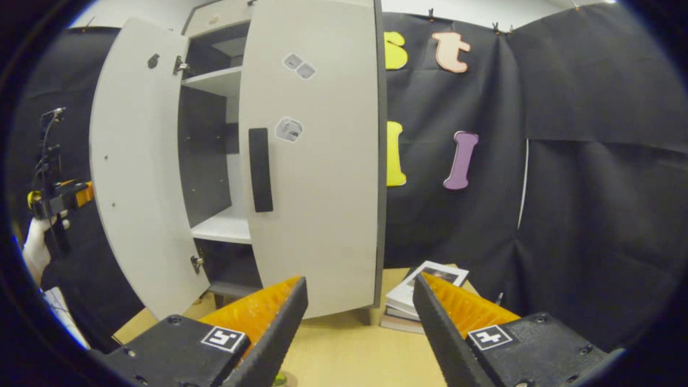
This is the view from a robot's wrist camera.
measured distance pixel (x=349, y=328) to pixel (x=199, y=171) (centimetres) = 69
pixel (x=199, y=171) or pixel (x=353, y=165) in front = pixel (x=353, y=165)
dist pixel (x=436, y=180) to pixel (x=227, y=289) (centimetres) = 96
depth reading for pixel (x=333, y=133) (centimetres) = 43
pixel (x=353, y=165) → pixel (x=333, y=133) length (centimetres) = 8
